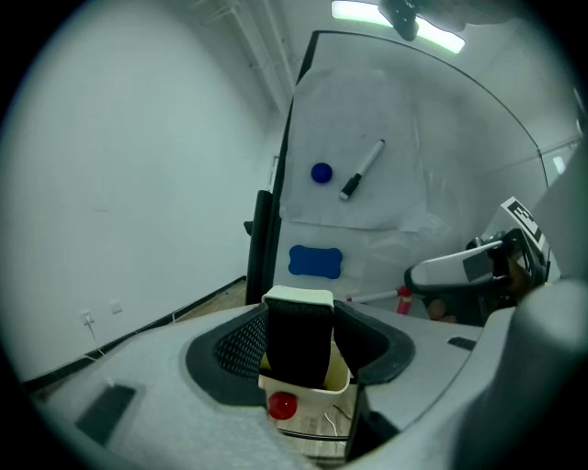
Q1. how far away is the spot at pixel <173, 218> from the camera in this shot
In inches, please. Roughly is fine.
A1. 41 in

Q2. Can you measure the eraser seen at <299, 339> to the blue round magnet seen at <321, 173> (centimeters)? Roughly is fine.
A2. 18 cm

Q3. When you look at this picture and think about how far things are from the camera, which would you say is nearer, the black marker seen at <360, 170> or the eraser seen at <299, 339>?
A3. The eraser

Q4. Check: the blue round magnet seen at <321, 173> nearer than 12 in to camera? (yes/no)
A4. Yes

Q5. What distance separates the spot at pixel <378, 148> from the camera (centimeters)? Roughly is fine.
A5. 16 cm

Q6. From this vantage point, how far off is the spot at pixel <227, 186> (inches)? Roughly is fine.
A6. 65 in

